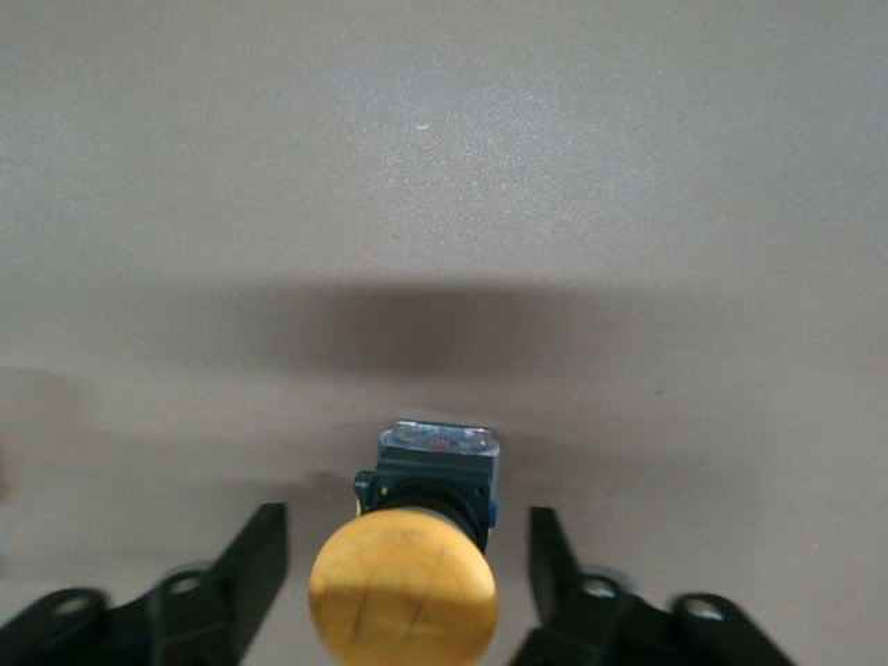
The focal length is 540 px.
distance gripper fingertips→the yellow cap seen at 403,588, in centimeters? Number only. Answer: 6.1
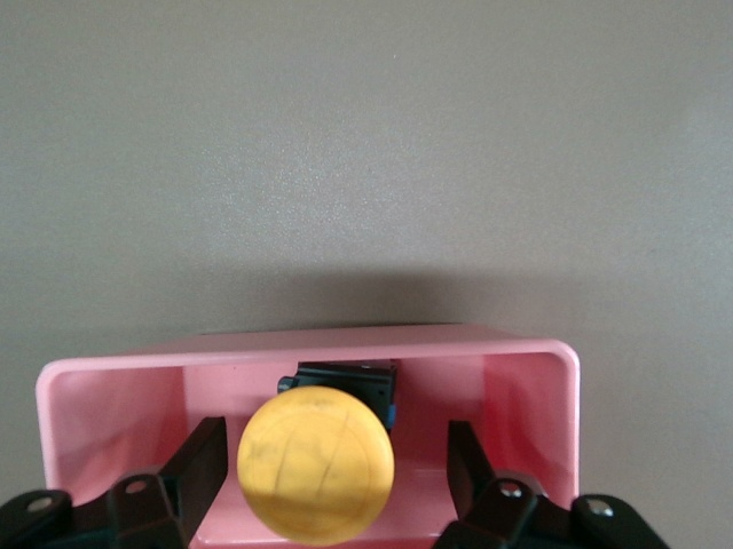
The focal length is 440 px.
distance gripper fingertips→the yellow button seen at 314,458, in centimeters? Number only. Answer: 5.8
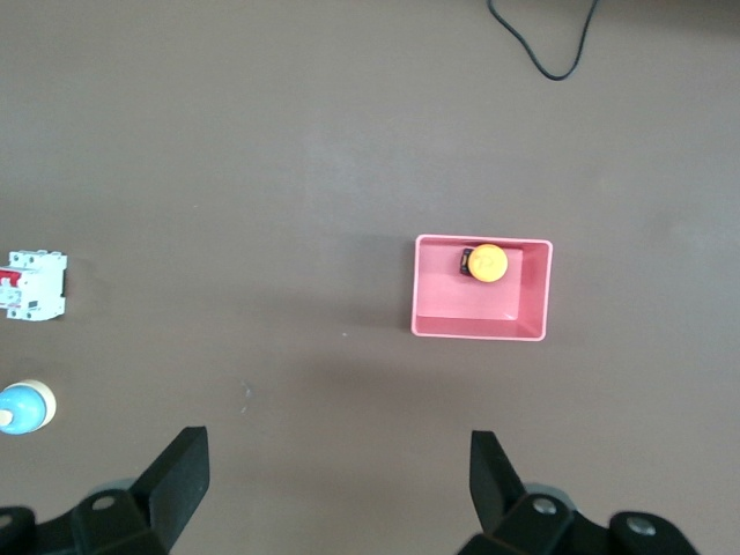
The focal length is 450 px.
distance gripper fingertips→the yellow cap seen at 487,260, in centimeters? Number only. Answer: 34.3
